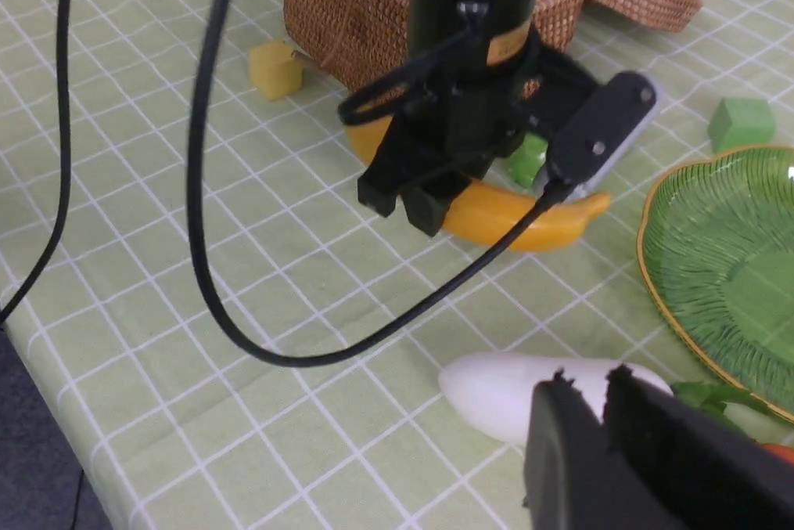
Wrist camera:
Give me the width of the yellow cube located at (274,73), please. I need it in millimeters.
Roughly 47 mm.
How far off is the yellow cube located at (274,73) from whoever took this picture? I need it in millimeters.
It's roughly 631 mm from the lens.
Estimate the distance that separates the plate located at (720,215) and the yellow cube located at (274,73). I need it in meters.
Best guess: 0.378 m.
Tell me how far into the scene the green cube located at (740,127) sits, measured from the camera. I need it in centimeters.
About 57.1 cm from the camera.
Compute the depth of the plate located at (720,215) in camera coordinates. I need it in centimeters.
Somewhere near 53.9 cm.
